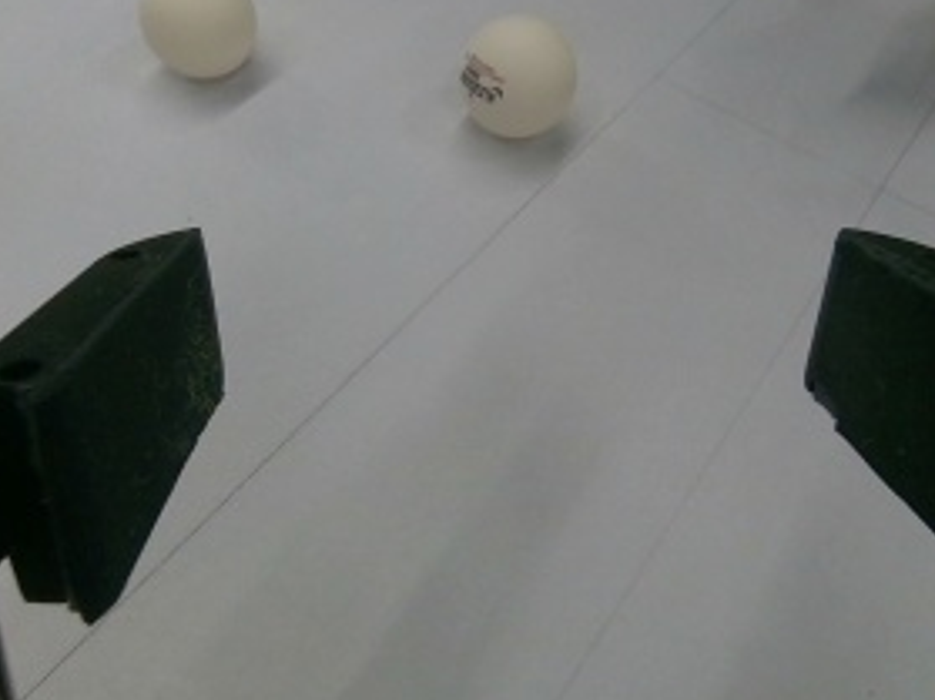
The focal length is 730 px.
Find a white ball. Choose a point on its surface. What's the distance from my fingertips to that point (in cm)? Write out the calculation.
Where the fingertips would meet: pixel (500, 300), depth ≈ 10.8 cm
White ball: pixel (196, 5), depth ≈ 24.6 cm
Ahead = object depth − fingertip depth = 24.6 − 10.8 = 13.8 cm
Right of the fingertips ≈ -9.7 cm
Down from the fingertips ≈ -10.7 cm
Distance = √(ahead² + right² + down²) = √(13.8² + (-9.7)² + (-10.7)²) = 20.0 cm
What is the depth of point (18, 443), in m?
0.07
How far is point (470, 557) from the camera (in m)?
0.18
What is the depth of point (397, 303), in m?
0.22
